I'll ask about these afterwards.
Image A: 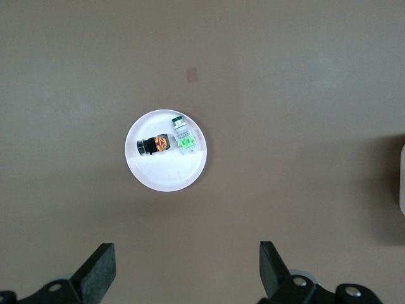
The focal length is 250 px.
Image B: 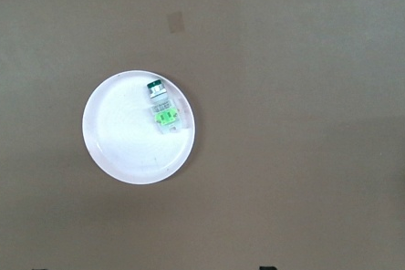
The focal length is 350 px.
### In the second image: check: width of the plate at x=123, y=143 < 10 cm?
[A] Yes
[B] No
[B]

